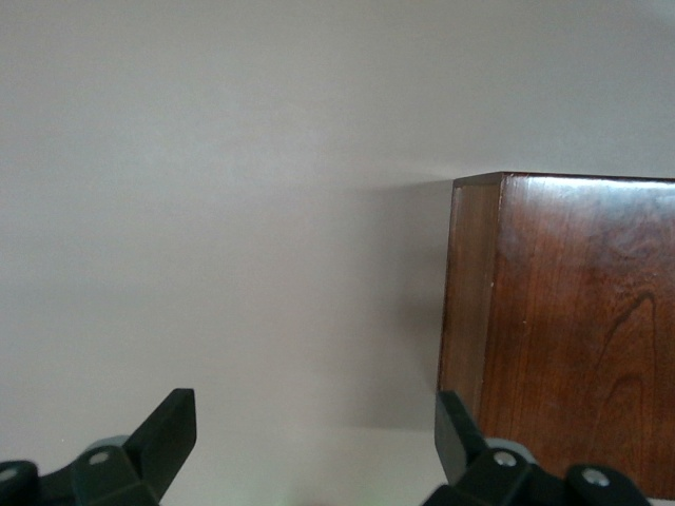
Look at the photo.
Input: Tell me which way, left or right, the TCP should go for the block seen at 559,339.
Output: right
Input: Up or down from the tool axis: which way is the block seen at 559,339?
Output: down
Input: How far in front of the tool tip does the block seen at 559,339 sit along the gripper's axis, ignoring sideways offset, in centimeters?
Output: ~25.4 cm
